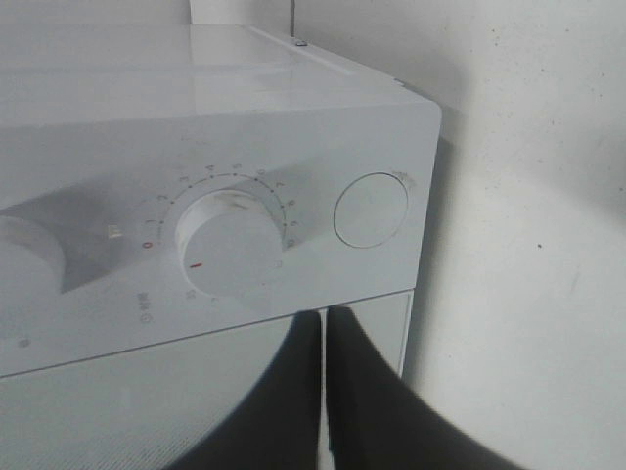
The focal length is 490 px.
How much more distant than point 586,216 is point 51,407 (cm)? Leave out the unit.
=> 4.4
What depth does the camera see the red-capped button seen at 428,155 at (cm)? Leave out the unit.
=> no red-capped button visible
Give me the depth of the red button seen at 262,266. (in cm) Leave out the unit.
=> not visible
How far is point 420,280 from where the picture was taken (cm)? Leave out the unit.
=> 25.0
